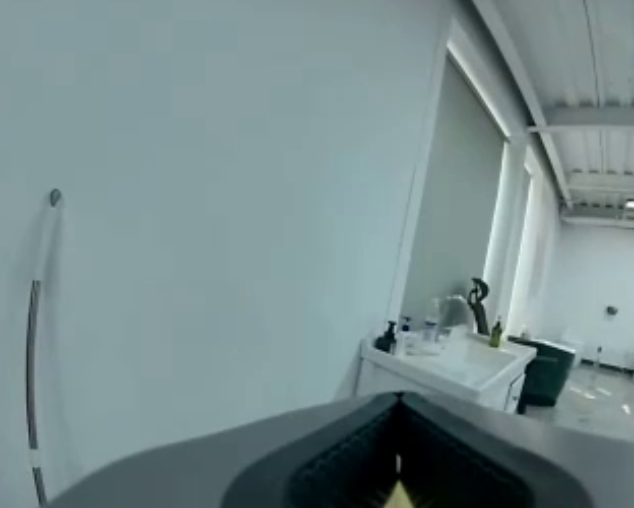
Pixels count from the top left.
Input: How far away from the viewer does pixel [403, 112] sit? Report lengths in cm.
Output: 111 centimetres
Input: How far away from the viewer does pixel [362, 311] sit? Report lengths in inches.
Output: 44 inches
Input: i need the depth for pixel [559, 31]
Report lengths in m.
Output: 1.20 metres
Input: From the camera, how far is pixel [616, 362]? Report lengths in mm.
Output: 2877 millimetres
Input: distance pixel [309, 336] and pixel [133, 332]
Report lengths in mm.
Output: 502 millimetres
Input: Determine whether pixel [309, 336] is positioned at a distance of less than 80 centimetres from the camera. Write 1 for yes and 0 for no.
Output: 0
